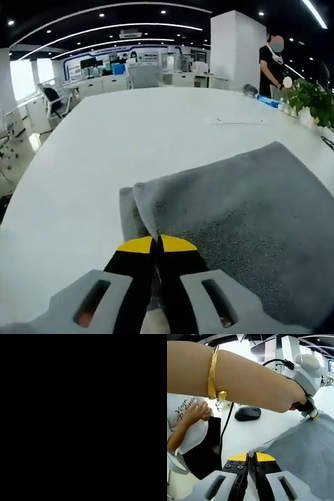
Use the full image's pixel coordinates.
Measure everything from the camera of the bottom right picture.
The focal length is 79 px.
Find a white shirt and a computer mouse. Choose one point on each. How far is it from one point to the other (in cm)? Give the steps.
White shirt: pixel (197, 436), depth ≈ 40.7 cm
Computer mouse: pixel (247, 413), depth ≈ 28.0 cm
Difference in the image plane ≈ 34.8 cm
Depth difference = 40.7 - 28.0 = 12.7 cm
Straight-line distance = √(difference in the image plane² + depth difference²) = √(34.8² + 12.7²) = 37.0 cm
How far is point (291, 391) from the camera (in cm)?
10.1
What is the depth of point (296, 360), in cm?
10.3
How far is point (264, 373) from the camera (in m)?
0.079
